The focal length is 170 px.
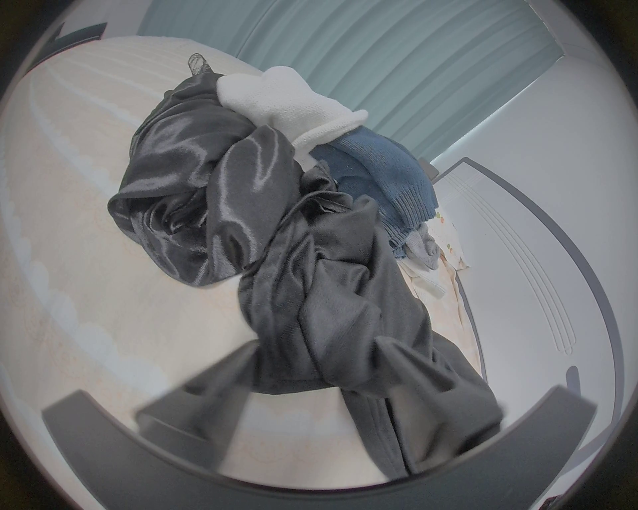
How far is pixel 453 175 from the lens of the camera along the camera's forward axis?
0.812 m

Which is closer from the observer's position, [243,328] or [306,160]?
[243,328]

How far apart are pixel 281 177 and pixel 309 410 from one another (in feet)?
0.489

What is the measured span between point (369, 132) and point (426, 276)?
0.739ft

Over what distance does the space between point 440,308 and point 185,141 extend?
17.73 inches

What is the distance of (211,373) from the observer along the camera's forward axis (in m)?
0.062

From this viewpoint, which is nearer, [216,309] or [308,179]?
[216,309]

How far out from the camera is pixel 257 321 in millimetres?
91

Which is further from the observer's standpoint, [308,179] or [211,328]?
[308,179]

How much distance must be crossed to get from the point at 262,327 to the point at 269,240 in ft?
0.172

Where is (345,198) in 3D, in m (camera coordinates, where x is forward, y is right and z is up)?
(0.135, 0.022, 0.045)

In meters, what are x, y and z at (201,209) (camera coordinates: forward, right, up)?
(0.090, -0.071, 0.028)

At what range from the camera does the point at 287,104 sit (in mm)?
124

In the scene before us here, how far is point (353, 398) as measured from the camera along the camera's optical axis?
10.0 cm

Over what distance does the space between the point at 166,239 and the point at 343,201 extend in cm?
12.5

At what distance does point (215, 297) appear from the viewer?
0.292 feet

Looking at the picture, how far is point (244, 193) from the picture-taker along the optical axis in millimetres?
87

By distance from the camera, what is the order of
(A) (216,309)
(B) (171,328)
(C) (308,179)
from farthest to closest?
(C) (308,179), (A) (216,309), (B) (171,328)

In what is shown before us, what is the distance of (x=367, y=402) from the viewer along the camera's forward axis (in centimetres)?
10.1

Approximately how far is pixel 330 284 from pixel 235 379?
0.074 m

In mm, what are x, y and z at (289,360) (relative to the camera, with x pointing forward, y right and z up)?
(88, -17, -60)

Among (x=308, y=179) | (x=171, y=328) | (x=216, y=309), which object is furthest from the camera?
(x=308, y=179)

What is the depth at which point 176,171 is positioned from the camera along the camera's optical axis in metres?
0.072
